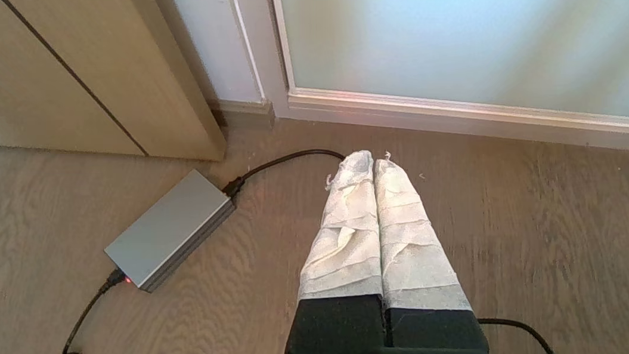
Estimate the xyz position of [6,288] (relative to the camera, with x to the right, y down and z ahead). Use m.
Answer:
(-0.586, 0.213, 0.752)

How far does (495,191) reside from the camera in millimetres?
773

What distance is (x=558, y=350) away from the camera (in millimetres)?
635

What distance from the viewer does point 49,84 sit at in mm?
618

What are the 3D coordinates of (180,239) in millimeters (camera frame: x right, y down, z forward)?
(-241, 114, 707)

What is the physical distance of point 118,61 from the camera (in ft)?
1.80

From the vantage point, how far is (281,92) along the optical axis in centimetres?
80.1

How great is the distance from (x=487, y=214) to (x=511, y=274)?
12.3 centimetres

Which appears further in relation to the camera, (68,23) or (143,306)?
(143,306)

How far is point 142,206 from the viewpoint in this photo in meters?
0.81

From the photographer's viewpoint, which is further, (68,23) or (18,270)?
(18,270)

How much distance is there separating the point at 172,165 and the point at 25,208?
311 millimetres

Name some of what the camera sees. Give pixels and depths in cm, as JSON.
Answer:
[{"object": "floor", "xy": [547, 231], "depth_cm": 73.0}]

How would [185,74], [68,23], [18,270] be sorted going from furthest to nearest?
[18,270]
[185,74]
[68,23]

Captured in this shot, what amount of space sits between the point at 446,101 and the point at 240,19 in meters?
0.44

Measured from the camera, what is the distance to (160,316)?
2.306 ft

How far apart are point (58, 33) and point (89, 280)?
45.9cm

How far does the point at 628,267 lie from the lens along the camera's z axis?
0.69 meters
